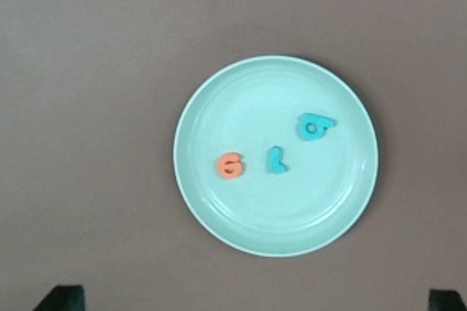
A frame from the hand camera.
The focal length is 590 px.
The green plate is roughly 7.9 in across.
